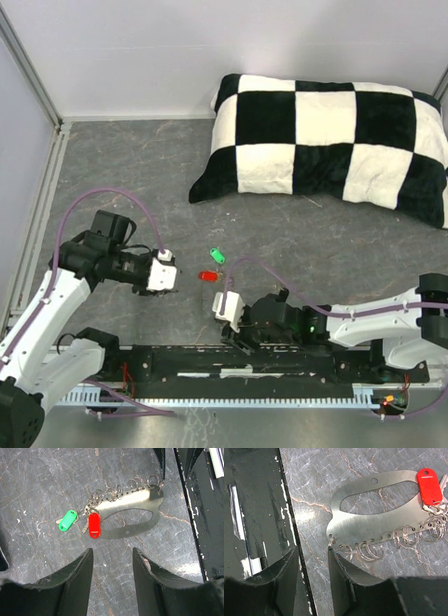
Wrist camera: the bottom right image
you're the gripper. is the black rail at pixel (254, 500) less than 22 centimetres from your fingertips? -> Yes.
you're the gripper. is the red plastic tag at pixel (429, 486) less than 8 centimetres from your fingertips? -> No.
